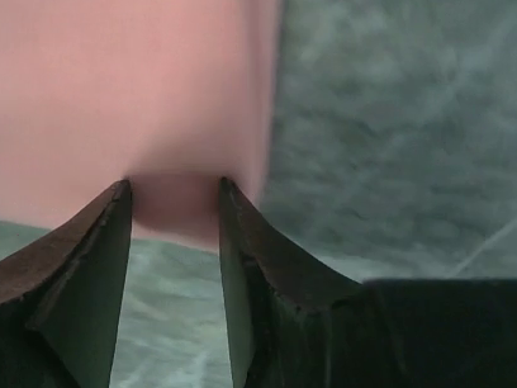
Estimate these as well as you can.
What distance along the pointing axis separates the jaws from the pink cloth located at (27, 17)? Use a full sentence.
The gripper's remaining advance to be level with the pink cloth is 3.7 centimeters.
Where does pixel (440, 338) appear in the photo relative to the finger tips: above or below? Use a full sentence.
In the photo, pixel (440, 338) is below the finger tips.
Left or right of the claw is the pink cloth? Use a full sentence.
The pink cloth lies to the gripper's left.
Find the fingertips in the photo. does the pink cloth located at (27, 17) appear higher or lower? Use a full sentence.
The pink cloth located at (27, 17) is higher in the photo.
